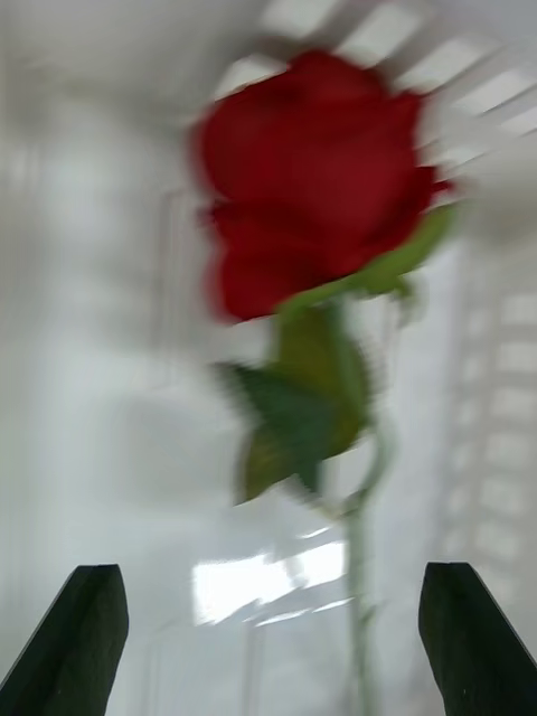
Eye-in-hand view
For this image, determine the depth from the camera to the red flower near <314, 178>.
13.3 centimetres
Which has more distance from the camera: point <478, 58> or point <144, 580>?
Point <144, 580>
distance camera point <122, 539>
17.0 centimetres
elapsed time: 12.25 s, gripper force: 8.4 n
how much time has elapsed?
12.25 s
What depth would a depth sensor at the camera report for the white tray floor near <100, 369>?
16.1 centimetres
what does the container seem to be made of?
white plastic, by the look of it
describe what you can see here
a red rose with green leaves and a long stem is lying in a white plastic bin or basket with slotted sides. two dark gripper fingers poke in from the bottom corners, and a bright patch of light reflects off the shiny floor. the picture is a bit blurry.
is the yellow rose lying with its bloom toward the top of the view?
the bloom is red, not yellow
